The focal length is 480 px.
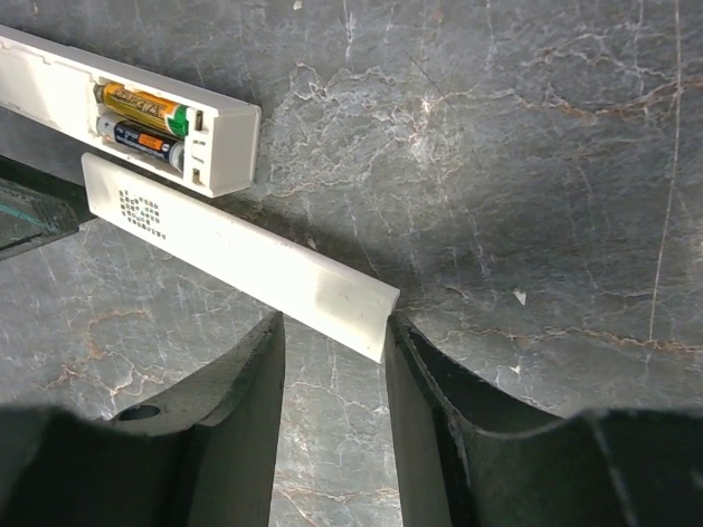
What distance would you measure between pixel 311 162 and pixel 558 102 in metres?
0.08

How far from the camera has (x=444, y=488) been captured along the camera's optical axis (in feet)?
0.21

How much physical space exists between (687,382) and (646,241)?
0.129 ft

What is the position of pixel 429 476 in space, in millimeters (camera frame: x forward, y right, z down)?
(74, 12, 33)

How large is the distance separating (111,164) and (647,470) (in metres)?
0.21

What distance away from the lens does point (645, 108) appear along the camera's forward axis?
0.367ft

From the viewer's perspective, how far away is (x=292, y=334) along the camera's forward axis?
0.627 ft

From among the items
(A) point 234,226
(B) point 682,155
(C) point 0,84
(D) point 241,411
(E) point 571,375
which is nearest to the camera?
(D) point 241,411

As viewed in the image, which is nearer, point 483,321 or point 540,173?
point 540,173

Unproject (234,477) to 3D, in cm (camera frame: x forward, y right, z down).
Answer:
(7.4, -1.8, 3.3)

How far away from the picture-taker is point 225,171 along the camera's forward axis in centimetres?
15.9

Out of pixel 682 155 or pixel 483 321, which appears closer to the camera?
pixel 682 155

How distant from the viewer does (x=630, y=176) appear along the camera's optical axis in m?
0.12

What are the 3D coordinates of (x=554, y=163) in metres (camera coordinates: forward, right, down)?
(0.125, 0.052, -0.026)

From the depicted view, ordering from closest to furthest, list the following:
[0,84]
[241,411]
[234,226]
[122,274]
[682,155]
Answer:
1. [241,411]
2. [682,155]
3. [234,226]
4. [0,84]
5. [122,274]

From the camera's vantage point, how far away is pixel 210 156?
5.94 inches

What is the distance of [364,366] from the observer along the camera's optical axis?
0.18m

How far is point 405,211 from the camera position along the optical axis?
0.491ft

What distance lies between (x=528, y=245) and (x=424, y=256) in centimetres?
3.1

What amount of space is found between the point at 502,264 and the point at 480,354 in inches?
1.24

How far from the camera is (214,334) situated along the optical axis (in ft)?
0.71

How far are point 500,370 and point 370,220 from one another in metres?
0.06
